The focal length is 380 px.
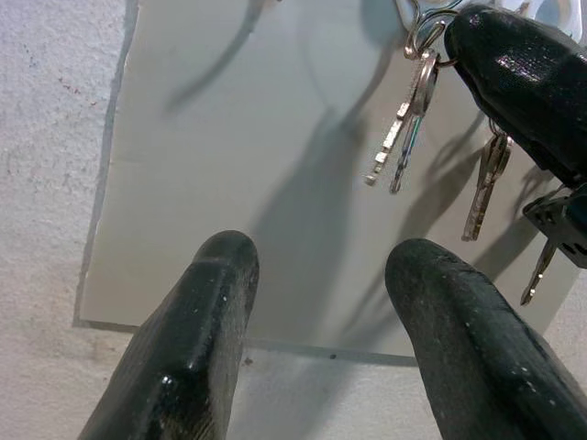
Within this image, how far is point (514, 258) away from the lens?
225 millimetres

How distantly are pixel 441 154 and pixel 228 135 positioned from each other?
0.347ft

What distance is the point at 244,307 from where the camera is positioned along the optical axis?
0.089 metres

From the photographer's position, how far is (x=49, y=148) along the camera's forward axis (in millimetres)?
149

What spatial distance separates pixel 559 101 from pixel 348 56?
0.080m

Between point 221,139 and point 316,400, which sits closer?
point 221,139

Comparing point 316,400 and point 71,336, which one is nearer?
point 71,336

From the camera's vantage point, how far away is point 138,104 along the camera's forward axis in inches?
5.85

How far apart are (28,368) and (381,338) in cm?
18.8

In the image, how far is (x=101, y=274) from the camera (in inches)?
6.77

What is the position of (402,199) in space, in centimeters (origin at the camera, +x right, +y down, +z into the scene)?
(5.5, -1.0, 19.2)

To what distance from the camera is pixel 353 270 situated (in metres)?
0.202

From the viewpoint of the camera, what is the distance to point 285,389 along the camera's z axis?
0.745 feet

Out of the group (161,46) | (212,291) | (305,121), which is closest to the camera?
(212,291)

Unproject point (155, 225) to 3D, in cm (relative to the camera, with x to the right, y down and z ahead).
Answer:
(-6.2, 0.3, 16.8)

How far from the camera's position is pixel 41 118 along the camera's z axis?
144 millimetres

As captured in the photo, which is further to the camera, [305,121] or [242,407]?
[242,407]

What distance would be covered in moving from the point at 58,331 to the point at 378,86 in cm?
18.9

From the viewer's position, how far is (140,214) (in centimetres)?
16.5

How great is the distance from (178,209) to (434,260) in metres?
0.117

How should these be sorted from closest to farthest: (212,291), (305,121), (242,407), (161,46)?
1. (212,291)
2. (161,46)
3. (305,121)
4. (242,407)

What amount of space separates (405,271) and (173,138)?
110 millimetres

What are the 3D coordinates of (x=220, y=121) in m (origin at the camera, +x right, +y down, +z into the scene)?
(-0.031, -0.041, 0.157)
